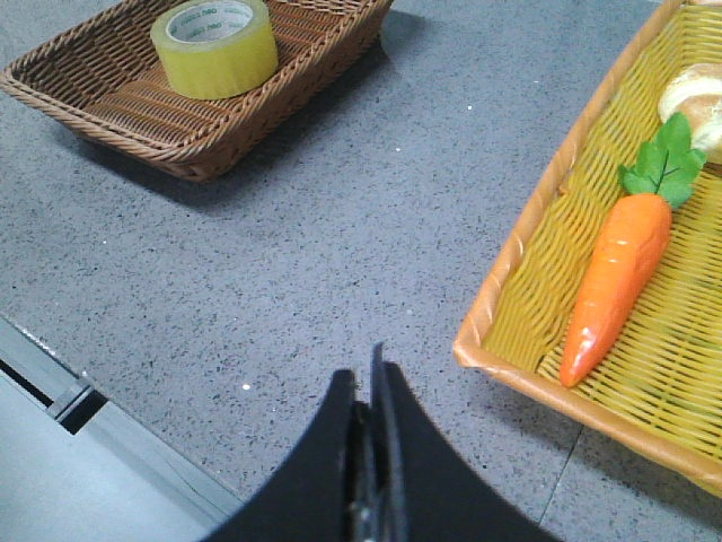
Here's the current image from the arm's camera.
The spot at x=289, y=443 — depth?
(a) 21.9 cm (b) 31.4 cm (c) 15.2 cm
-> (b)
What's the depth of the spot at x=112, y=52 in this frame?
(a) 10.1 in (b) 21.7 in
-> (b)
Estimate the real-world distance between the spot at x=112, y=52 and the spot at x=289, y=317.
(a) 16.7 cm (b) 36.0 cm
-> (b)
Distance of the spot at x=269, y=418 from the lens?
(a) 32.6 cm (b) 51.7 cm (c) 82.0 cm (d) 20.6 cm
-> (a)
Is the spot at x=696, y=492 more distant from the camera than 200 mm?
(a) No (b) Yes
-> (b)
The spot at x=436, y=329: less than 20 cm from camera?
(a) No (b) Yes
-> (a)
